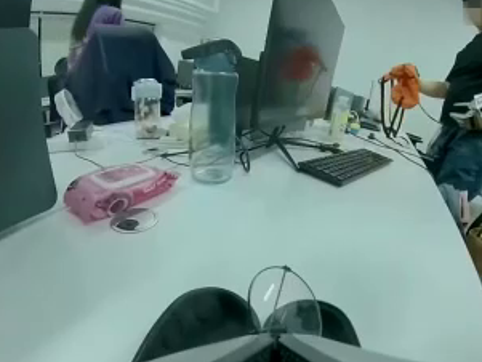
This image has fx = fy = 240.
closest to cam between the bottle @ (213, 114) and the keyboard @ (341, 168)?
the bottle
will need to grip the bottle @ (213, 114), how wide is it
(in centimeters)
about 7.6cm
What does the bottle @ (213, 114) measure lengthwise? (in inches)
about 7.5in
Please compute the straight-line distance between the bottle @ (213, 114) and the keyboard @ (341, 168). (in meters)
about 0.348m
